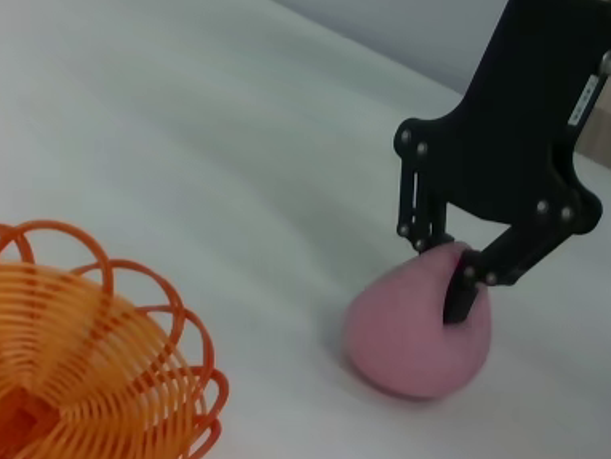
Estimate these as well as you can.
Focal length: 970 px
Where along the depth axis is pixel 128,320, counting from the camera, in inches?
Approximately 13.8 in.

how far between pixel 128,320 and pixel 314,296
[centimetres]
Approximately 13.5 cm.

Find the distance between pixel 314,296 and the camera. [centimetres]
Approximately 46.8 cm.

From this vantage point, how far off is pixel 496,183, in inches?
Approximately 15.2 in.

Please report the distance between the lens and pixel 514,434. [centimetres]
Approximately 44.0 cm.

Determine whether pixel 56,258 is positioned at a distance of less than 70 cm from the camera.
Yes.

